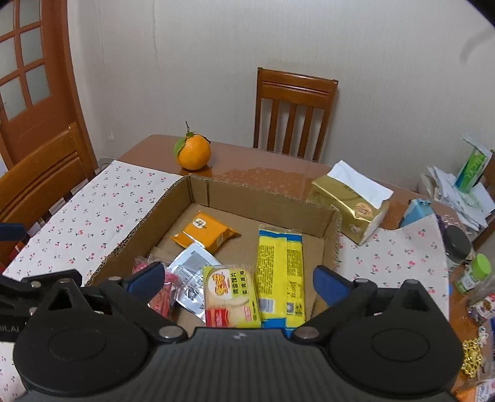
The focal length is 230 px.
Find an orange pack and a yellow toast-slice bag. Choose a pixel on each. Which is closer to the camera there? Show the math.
Orange pack: pixel (204, 230), depth ≈ 32.5 cm
Yellow toast-slice bag: pixel (232, 297), depth ≈ 24.7 cm
Depths: 24.7 < 32.5
Closer: yellow toast-slice bag
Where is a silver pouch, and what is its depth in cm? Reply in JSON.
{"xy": [192, 272], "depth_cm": 28.0}
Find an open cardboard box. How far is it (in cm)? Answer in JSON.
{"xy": [266, 202], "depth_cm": 35.9}
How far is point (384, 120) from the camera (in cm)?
92.6
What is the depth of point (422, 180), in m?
0.900
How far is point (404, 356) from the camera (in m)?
0.038
